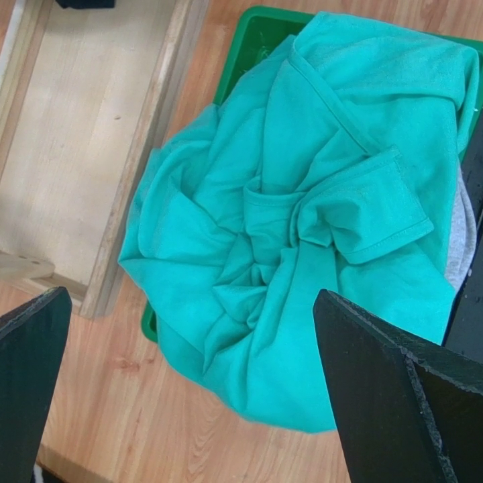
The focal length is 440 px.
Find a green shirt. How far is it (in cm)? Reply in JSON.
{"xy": [292, 221], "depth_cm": 33.7}
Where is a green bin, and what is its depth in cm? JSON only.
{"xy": [253, 25], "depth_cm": 46.2}
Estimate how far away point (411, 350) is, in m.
0.091
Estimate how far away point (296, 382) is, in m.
0.301
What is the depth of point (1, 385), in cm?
9.7
